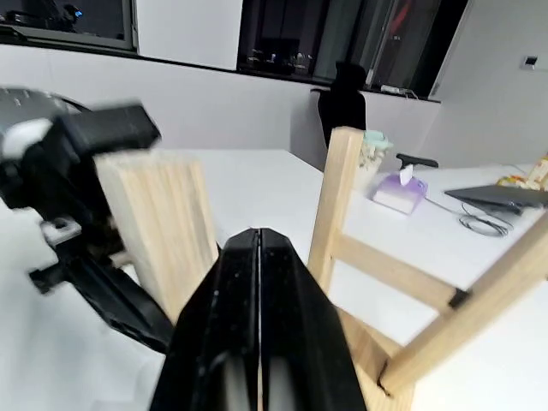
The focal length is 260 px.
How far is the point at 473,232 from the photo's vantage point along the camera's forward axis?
60.7 cm

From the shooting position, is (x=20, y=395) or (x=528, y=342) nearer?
(x=20, y=395)

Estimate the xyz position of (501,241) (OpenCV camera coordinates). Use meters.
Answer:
(0.533, 0.046, 0.587)

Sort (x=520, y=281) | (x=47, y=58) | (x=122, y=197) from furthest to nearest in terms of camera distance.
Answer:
(x=47, y=58)
(x=520, y=281)
(x=122, y=197)

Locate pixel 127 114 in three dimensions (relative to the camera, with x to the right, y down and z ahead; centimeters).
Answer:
(-7.4, -5.7, 13.9)

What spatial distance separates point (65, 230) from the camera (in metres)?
0.15

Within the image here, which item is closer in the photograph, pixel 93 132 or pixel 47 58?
pixel 93 132

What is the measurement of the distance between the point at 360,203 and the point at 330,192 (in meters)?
0.47

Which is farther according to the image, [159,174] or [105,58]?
[105,58]

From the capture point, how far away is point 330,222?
230mm

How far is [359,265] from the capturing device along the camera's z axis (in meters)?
0.23

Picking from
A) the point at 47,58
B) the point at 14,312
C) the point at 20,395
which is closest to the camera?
the point at 20,395

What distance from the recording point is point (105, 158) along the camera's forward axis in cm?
10.7

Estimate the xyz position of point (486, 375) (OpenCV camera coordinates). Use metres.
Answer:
(0.253, 0.176, 0.294)

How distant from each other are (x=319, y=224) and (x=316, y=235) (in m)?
0.01

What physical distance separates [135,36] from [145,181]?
4.579 ft

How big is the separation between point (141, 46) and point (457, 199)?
1.36 meters

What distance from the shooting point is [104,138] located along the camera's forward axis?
0.12 m

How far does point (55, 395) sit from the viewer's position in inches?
8.59

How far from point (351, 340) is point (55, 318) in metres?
0.32

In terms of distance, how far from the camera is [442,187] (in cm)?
85.4

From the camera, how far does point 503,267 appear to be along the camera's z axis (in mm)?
151
